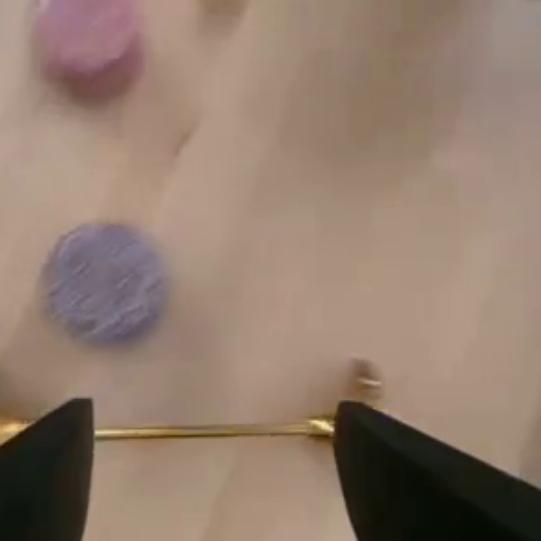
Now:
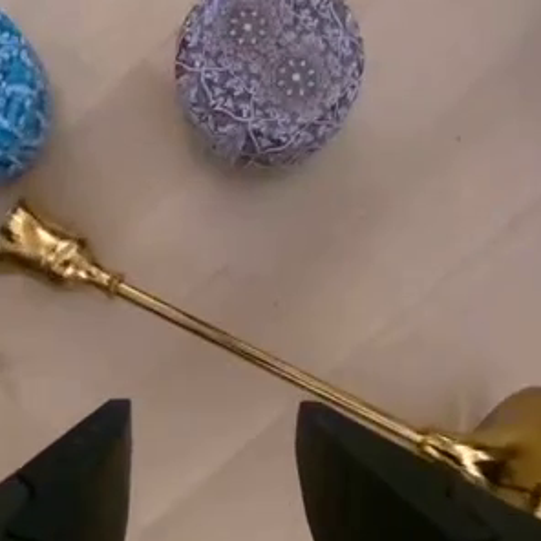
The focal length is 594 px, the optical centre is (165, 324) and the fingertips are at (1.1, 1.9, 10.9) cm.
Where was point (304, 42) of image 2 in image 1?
[117, 261]
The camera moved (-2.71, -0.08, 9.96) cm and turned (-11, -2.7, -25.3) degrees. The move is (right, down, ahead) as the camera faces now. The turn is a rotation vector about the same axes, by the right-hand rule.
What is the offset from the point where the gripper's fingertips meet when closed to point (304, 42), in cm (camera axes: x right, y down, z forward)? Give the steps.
Match in image 1: (117, 261)
Lens distortion: small
Without the rotation = (117, 261) rotated by (11, 2.7, 25.3) degrees = (201, 137)
Disparity in x = 201 - 304 = -103 px
Pixels from centre = 201 - 165 = 36 px
Depth = (focal length * move right - pixels from centre * move ahead) / disparity = (594 * (-2.71) - 36 * 9.96) / (-103) = (-1609.74 - 358.56) / (-103) = -1968.3 / (-103) = 19.1 cm
Right of the camera = (x - centre x) * depth / focal length = (304 - 165) * 19.1 / 594 = 4.5 cm
Down from the camera = (y - centre y) * depth / focal length = (42 - 324) * 19.1 / 594 = -9.1 cm
From the fingertips = (right, down, depth) - fingertips = (4.5, -9.1, 19.1) - (1.1, 1.9, 10.9) = (3.4, -11.0, 8.2) cm
Is that point where the fingertips would close? no
